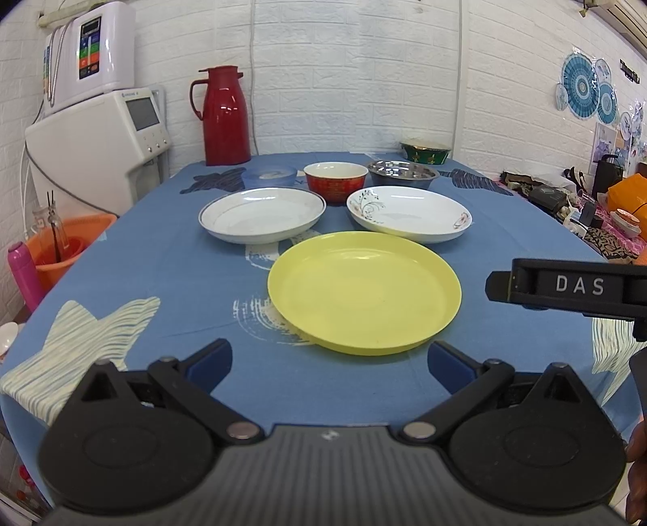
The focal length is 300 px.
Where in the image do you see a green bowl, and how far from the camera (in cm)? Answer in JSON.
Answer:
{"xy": [425, 151], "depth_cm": 78.4}

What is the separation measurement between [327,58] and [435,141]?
1.471 ft

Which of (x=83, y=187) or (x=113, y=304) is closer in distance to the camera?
(x=113, y=304)

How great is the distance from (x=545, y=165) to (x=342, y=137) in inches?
34.76

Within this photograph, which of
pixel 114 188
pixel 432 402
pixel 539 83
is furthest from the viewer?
pixel 539 83

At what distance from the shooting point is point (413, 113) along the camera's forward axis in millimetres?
865

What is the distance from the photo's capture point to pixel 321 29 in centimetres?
68.9

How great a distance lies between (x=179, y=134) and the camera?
0.797m

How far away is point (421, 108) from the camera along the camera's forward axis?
85.6 cm

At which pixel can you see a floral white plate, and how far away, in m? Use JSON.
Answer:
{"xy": [409, 213], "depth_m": 0.455}

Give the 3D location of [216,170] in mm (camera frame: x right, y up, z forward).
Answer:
(-309, 259, 724)

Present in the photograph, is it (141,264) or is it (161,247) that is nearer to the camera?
(141,264)

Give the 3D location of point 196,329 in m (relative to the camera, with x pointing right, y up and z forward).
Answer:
(-0.120, -0.053, 0.241)

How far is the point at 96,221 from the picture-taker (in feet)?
2.121

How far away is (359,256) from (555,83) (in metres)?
1.232

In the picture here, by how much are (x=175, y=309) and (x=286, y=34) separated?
84.4 centimetres

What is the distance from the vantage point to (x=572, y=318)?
25.2 cm

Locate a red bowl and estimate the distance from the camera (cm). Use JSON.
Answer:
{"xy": [336, 181], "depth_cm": 44.2}

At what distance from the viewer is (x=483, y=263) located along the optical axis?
34.2 centimetres

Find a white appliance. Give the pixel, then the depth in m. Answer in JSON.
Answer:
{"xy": [101, 150], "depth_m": 0.565}

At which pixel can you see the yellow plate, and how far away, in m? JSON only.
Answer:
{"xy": [364, 289], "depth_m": 0.293}

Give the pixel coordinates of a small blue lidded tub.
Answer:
(269, 176)

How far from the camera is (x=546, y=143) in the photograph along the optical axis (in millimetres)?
942
